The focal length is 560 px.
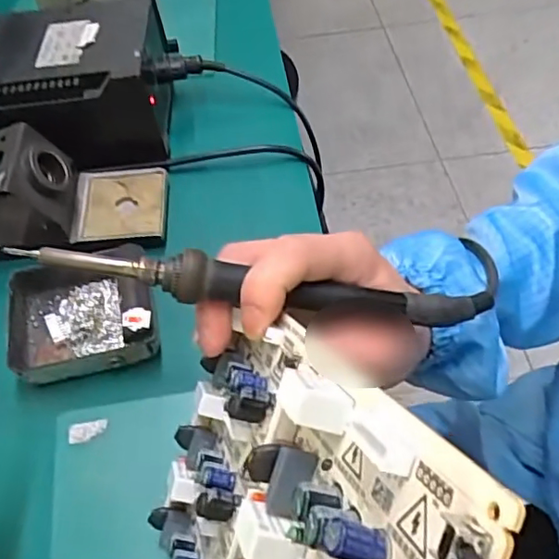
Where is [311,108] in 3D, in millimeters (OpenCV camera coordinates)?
(100, -552, 1812)

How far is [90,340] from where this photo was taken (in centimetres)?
36.7

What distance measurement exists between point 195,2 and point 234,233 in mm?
314

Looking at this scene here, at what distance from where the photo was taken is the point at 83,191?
1.413 ft

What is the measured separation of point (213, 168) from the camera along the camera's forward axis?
1.503 ft

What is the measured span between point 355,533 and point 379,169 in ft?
4.548

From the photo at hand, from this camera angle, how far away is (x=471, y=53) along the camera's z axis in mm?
1639

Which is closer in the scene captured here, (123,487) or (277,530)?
(277,530)

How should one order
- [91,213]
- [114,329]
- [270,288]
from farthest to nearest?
[91,213], [114,329], [270,288]

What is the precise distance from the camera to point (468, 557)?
10.1 cm

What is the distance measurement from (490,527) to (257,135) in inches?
17.92

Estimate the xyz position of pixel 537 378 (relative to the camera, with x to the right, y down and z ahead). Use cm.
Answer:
(20.6, 8.0, 47.4)

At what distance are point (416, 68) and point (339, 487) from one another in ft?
5.835

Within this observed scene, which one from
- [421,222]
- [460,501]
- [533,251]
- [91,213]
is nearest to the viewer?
[460,501]

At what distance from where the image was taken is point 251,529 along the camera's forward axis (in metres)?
0.163

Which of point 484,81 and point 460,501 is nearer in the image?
point 460,501

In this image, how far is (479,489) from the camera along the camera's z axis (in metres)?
0.109

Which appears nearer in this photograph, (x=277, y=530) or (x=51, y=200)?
(x=277, y=530)

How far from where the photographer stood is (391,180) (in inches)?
56.49

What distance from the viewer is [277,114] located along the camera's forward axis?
1.653 ft

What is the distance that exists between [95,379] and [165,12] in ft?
1.548

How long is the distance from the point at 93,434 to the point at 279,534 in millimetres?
206

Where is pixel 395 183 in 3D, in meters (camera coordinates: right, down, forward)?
(0.288, -0.241, 1.429)
